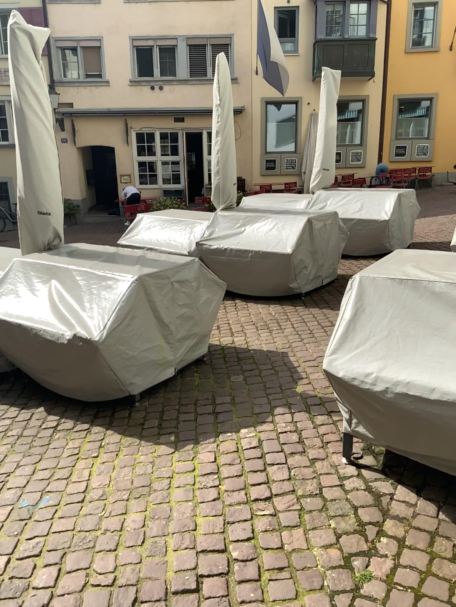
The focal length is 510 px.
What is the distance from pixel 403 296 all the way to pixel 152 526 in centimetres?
148

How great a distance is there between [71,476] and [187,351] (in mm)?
1344

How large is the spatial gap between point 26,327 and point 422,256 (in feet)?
8.04

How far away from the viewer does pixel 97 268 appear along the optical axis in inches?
137

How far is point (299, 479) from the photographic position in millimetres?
2398

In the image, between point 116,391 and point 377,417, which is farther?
point 116,391

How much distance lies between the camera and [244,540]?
205 centimetres

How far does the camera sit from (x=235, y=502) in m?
2.28

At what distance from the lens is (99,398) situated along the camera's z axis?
3.35 meters

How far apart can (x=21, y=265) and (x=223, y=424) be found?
1959 millimetres

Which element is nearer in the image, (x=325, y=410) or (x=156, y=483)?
(x=156, y=483)

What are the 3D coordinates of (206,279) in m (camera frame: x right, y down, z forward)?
(-0.15, -0.13, 3.84)

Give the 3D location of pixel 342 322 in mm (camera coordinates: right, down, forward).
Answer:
(498, 111, 2197)

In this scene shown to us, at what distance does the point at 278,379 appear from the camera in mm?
3537

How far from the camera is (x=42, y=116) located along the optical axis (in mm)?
3699

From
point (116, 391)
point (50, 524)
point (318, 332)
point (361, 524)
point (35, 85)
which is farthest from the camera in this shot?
point (318, 332)

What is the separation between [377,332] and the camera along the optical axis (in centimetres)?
215

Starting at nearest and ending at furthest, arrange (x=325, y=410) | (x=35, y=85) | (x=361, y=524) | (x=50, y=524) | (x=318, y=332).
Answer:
(x=361, y=524), (x=50, y=524), (x=325, y=410), (x=35, y=85), (x=318, y=332)

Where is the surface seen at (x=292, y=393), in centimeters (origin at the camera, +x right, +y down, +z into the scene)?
(42, 63, 330)

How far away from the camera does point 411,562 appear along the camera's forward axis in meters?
1.89

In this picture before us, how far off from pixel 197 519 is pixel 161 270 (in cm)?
172

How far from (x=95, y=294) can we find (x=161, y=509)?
1535 mm

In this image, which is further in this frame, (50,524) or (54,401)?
(54,401)
